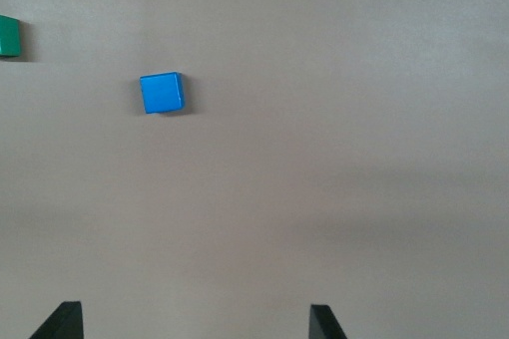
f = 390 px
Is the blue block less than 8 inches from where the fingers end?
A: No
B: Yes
A
